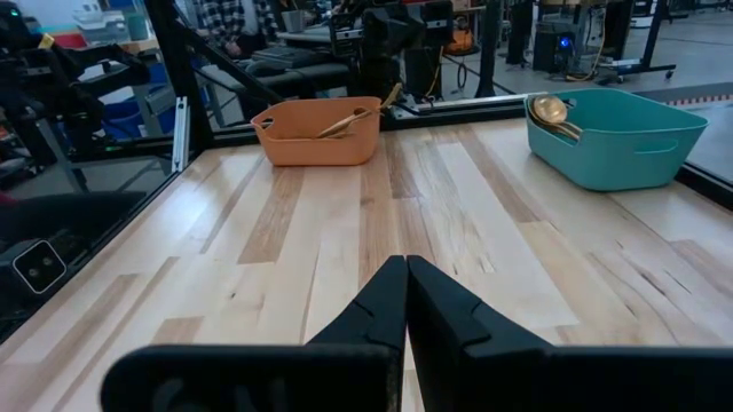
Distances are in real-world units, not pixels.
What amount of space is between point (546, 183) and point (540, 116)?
12.2cm

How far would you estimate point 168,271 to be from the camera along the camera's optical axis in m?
0.398

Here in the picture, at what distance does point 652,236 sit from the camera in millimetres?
372

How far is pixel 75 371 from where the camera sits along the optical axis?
0.292m

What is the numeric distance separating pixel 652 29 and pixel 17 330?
5336mm

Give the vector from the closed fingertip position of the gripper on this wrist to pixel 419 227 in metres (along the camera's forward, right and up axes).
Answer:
(0.322, 0.043, -0.006)

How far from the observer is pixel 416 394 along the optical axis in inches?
9.80

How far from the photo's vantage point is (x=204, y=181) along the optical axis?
2.012 feet

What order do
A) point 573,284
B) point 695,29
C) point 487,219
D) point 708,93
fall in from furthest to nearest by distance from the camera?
point 695,29, point 708,93, point 487,219, point 573,284

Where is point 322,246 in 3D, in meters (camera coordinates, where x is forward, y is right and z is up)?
(0.414, -0.056, -0.045)

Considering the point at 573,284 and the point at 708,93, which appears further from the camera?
the point at 708,93

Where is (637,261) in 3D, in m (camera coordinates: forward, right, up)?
(0.342, 0.245, -0.052)

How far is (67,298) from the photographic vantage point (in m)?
0.375

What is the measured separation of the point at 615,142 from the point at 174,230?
0.540 metres

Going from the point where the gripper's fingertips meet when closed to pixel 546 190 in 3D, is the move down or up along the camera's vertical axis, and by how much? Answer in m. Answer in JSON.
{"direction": "up", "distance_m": 0.038}

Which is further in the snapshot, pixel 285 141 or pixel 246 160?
pixel 246 160

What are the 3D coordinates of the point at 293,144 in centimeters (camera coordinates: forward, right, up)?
(60.4, -12.9, 9.9)

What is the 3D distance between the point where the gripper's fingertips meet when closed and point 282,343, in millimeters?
226

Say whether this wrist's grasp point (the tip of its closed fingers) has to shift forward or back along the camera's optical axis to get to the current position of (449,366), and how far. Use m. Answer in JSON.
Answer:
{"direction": "back", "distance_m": 0.044}

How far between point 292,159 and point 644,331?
51.4cm

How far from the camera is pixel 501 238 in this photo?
0.396 m

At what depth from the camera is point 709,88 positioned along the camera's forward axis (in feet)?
11.188

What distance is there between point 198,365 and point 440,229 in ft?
1.308

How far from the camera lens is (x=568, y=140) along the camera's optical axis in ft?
1.745

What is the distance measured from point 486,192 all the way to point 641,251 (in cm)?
18.2

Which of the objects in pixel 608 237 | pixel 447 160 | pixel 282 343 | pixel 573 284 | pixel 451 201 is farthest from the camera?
pixel 447 160

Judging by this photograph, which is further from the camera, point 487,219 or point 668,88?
point 668,88
